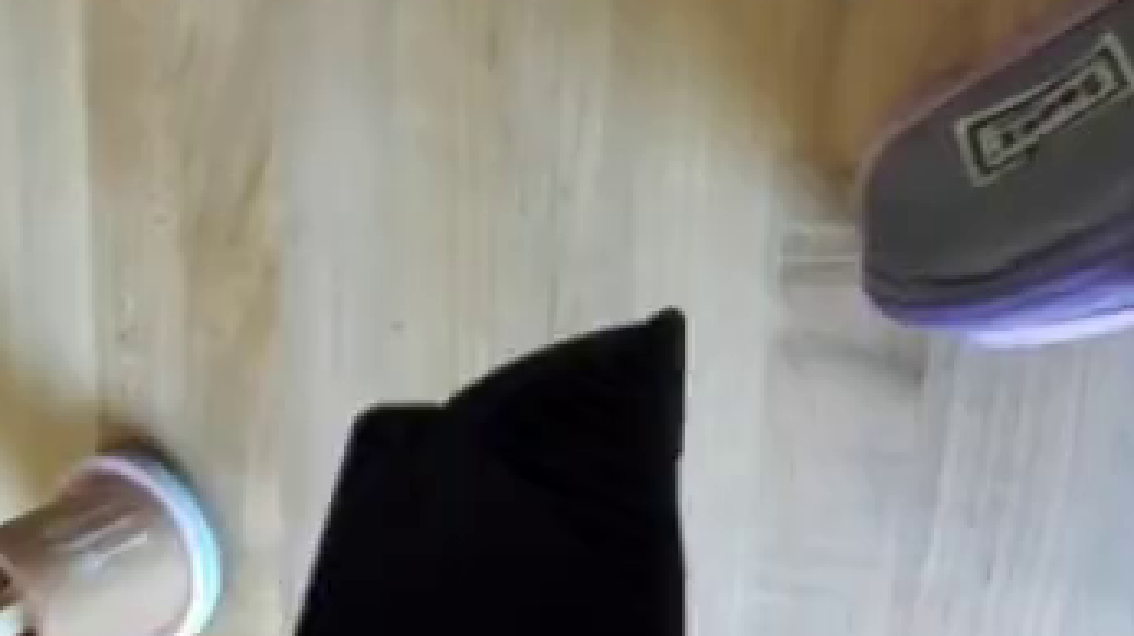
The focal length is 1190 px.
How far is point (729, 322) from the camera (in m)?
0.361
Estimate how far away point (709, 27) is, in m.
0.344
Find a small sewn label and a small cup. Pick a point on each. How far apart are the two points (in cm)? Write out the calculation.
Small sewn label: pixel (1007, 129), depth: about 25.3 cm
Small cup: pixel (103, 558), depth: about 42.9 cm
Difference in the image plane: about 30.7 cm
Depth difference = 42.9 - 25.3 = 17.6 cm
Total distance = sqrt(difference in the image plane^2 + depth difference^2) = sqrt(30.7^2 + 17.6^2) = 35.4 cm
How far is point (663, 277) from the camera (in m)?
0.366
